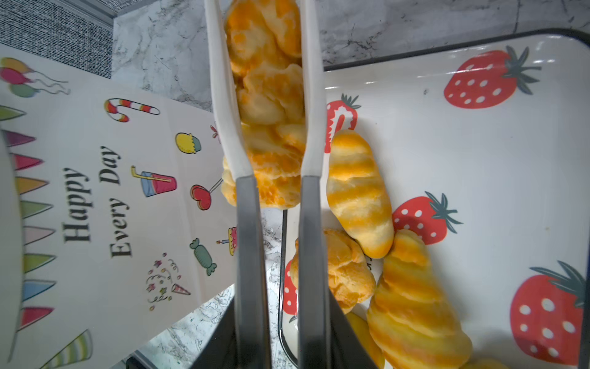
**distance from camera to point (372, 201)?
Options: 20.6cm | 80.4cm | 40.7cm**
20.6cm

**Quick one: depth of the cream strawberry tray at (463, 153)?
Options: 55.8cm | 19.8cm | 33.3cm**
19.8cm

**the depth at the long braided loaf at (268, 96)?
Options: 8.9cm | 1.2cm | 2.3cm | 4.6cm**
8.9cm

